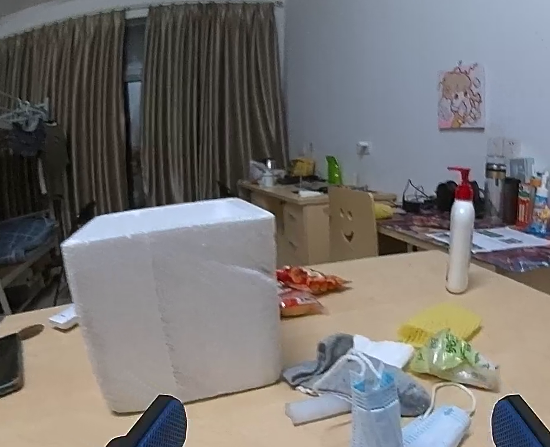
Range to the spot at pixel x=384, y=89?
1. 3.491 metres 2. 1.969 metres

2.

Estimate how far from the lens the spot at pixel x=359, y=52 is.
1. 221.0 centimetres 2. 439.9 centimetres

1.

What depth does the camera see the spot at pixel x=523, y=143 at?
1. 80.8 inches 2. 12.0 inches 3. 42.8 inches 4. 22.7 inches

3.

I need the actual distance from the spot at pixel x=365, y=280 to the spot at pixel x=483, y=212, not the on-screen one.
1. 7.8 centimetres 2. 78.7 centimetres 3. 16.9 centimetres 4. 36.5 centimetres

2.

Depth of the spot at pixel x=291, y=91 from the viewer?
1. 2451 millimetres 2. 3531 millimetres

2.

